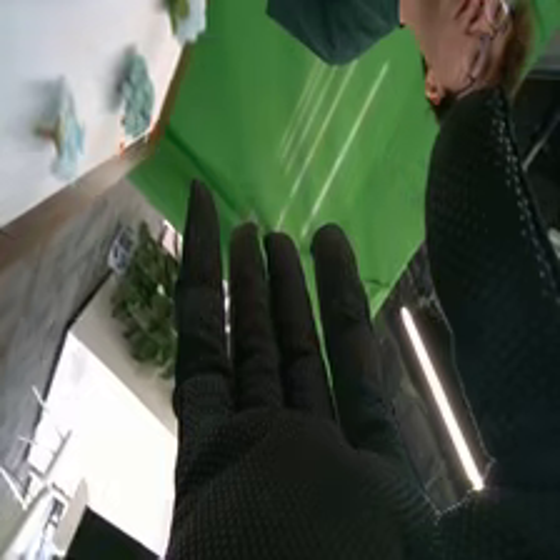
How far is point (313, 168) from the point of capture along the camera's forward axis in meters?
1.331

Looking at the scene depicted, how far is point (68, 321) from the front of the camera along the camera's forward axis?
2.337 m

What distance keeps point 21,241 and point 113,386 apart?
2552 millimetres

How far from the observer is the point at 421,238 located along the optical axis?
1349mm

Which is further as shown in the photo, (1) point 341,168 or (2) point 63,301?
(2) point 63,301

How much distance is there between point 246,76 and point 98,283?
2.172 metres

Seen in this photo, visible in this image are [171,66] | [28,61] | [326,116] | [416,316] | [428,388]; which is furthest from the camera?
[416,316]

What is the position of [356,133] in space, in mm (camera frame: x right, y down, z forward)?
(337, -372, 1292)

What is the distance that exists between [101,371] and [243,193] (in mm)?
1802

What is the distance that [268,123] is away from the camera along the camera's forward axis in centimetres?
128.7

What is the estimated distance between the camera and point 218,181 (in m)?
1.346

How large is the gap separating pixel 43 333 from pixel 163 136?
1510 mm

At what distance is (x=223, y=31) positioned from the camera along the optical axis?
3.957 ft

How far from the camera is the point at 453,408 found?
1.540 m

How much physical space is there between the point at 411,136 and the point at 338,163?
0.331m

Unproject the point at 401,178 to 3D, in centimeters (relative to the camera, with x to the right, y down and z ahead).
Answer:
(55.4, -26.1, 131.7)

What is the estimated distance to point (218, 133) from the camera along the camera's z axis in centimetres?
129.9

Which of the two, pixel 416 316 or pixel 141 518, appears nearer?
pixel 416 316

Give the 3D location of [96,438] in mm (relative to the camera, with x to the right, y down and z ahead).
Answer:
(-1643, 798, 2468)

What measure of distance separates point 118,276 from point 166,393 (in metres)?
0.767

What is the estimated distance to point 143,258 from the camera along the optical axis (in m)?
2.676

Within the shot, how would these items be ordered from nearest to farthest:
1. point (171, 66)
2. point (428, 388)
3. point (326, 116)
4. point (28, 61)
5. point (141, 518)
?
point (28, 61) → point (171, 66) → point (326, 116) → point (428, 388) → point (141, 518)

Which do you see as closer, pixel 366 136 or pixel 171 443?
pixel 366 136
